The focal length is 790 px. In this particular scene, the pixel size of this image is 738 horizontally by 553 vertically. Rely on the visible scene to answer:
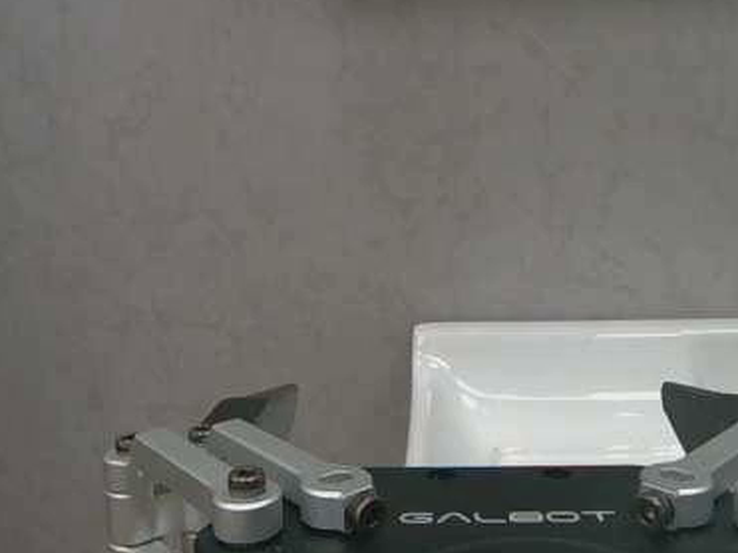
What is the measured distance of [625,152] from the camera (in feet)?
1.86

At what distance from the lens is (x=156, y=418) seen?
680 mm

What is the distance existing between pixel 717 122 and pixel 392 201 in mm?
249

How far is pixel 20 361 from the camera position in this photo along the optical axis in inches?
26.62

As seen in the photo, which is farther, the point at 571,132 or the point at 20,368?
the point at 20,368

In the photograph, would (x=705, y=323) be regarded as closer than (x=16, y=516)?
Yes

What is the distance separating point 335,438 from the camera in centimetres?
67.1

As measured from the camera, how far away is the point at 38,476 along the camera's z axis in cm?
71.1

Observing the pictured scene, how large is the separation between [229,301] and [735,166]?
0.40 m

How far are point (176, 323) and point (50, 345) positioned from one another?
4.23 inches

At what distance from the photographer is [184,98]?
0.59 metres

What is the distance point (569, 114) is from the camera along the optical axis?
0.56 meters

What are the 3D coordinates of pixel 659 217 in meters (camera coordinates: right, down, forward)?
(0.222, -0.045, 0.580)

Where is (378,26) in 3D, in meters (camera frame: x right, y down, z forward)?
(0.007, -0.180, 0.555)

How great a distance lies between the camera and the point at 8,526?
73.1 centimetres

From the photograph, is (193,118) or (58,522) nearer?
(193,118)

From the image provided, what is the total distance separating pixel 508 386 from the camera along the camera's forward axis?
59.5cm

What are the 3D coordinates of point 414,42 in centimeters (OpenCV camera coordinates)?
(3.3, -16.9, 55.6)

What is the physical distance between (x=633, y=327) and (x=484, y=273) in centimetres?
12.2

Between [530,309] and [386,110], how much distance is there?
192mm

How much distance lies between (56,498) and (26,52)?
378 millimetres
